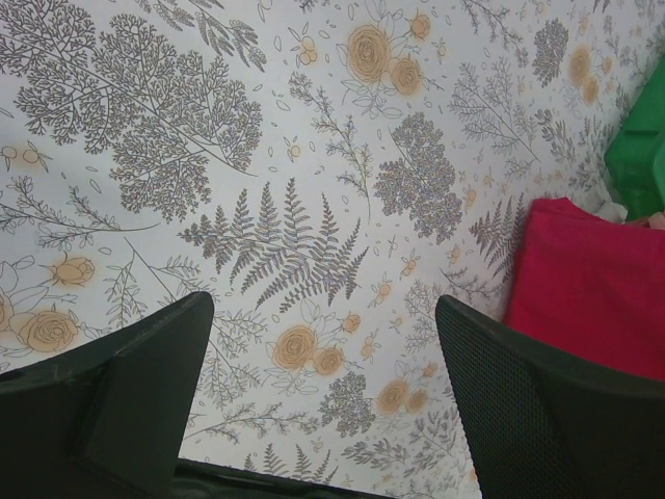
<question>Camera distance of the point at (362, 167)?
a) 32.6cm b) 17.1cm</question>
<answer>a</answer>
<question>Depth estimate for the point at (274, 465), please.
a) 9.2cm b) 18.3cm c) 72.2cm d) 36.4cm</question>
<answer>d</answer>
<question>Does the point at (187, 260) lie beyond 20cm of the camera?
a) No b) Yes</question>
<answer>b</answer>
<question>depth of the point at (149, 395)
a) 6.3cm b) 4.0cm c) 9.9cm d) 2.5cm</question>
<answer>c</answer>
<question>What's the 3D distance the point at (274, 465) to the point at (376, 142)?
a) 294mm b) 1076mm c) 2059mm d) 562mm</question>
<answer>a</answer>
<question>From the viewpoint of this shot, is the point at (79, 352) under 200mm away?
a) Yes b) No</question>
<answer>a</answer>
